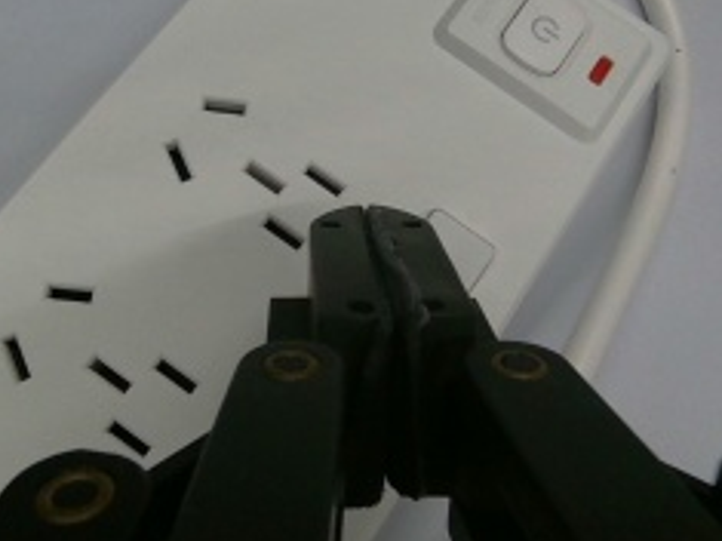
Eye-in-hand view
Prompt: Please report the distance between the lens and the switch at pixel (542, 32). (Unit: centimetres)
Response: 13.4 centimetres

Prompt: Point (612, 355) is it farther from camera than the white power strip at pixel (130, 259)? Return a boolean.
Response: true

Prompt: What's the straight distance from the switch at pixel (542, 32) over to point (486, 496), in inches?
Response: 3.8 inches

